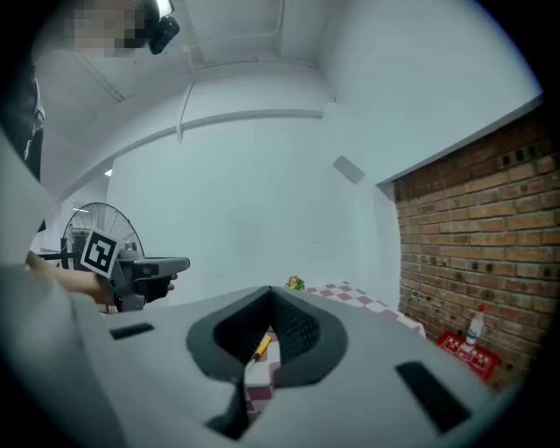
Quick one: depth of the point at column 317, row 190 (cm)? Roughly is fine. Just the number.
88
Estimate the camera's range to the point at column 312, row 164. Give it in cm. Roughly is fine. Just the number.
89
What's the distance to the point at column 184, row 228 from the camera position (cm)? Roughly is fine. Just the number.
79
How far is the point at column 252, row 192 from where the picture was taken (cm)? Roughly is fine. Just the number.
84
